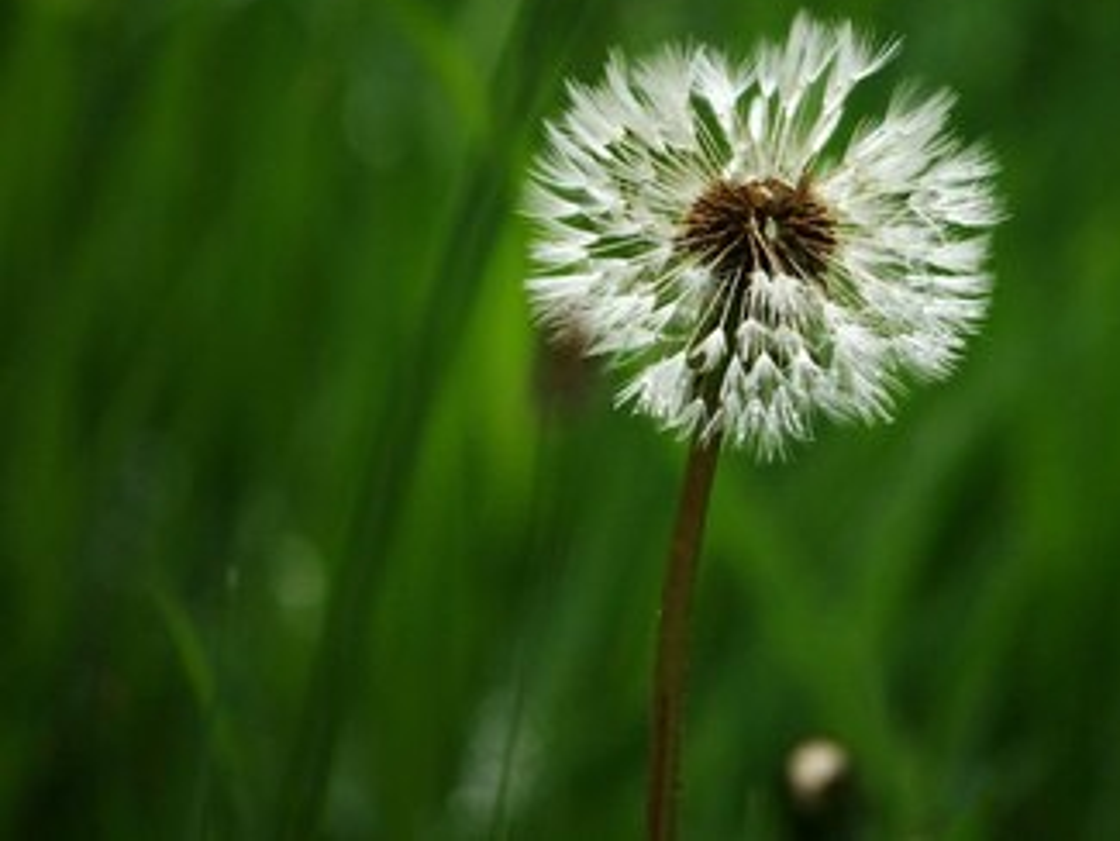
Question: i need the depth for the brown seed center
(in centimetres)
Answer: ~31 cm.

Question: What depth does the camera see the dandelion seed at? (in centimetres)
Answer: ~31 cm.

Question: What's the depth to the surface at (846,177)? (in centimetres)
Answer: ~32 cm.

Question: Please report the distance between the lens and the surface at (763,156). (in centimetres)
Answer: ~32 cm.

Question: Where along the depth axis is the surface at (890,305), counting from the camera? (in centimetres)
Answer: ~31 cm.

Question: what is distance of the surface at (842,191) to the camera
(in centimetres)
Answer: ~32 cm.

